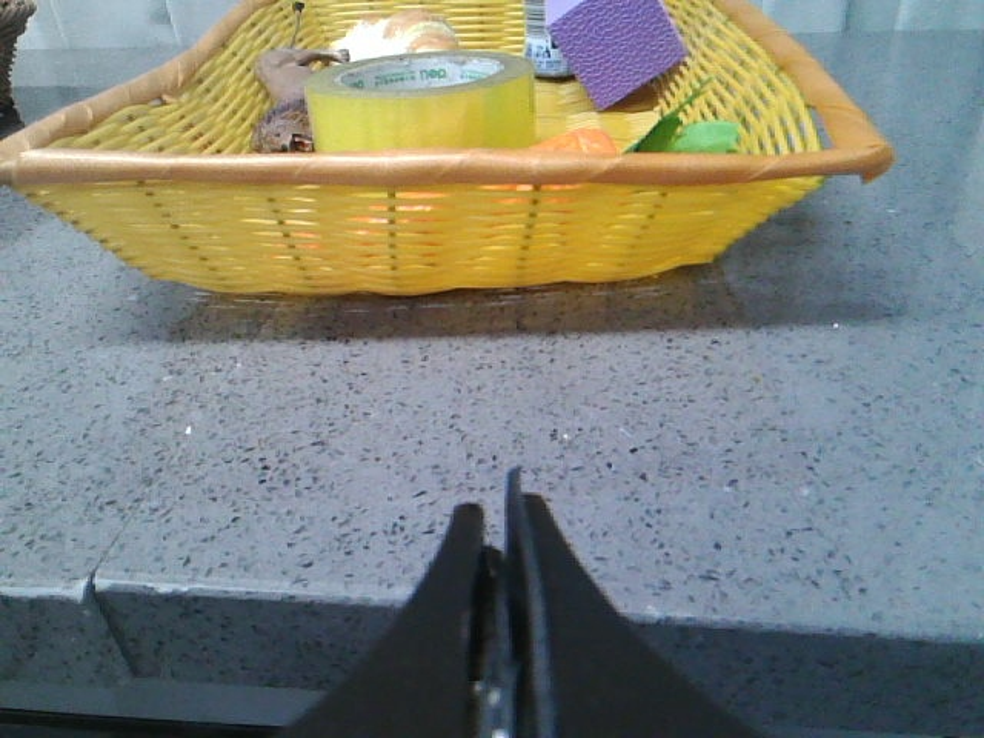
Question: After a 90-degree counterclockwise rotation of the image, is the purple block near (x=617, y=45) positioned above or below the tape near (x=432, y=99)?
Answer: Above

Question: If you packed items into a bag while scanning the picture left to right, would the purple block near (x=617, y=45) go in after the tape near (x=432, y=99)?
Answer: Yes

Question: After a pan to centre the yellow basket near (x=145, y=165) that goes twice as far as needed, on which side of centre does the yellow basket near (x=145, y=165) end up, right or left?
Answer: Right

